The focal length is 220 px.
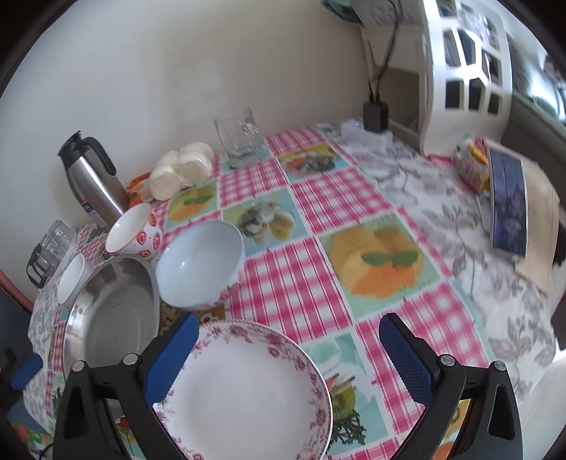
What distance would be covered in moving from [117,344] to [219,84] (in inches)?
22.88

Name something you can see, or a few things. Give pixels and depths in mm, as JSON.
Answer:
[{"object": "floral plate", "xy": [248, 393], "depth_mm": 170}]

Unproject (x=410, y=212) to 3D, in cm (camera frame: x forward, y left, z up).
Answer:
(26.8, -17.4, 5.1)

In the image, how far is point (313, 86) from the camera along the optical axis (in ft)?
1.52

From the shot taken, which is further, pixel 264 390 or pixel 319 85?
pixel 319 85

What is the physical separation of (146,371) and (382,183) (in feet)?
1.19

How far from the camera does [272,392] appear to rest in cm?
16.8

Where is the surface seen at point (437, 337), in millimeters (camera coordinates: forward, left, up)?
(164, -149, -87)

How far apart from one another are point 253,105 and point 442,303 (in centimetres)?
58.4

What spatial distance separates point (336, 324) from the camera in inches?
7.96

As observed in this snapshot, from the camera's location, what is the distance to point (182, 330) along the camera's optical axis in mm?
87

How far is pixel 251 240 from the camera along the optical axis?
0.969 feet

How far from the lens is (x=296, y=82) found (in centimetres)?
45.0

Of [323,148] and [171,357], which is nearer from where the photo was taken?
[171,357]

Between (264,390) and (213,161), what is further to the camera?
(213,161)

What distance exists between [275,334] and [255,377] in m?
0.05

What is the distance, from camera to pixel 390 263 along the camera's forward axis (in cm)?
22.9

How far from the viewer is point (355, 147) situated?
1.311 feet
